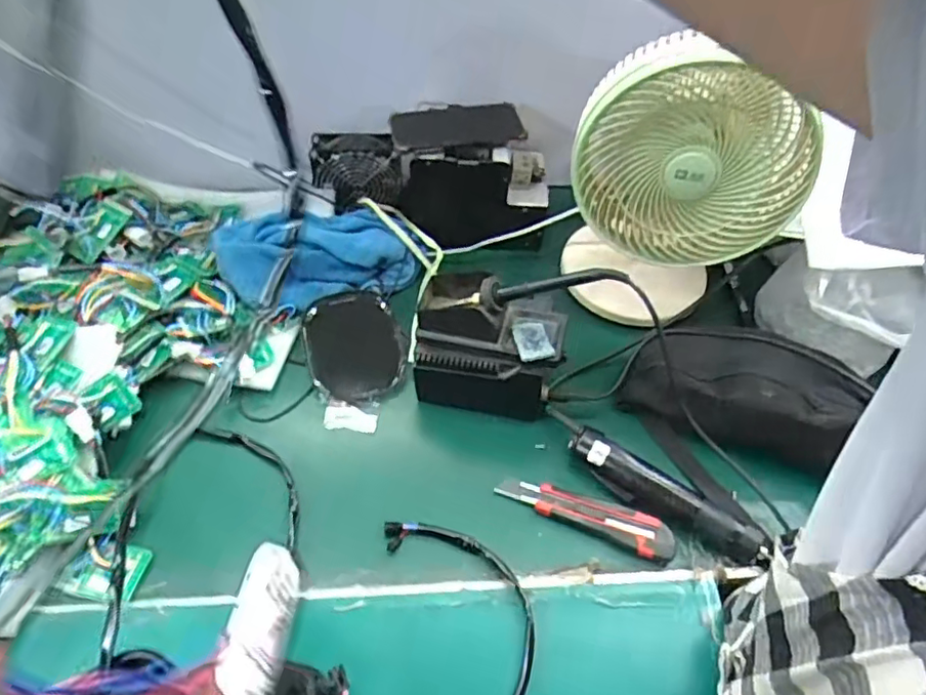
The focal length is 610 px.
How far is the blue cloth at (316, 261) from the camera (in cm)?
77.2
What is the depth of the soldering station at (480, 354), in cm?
66.6
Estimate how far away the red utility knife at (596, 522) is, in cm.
61.6
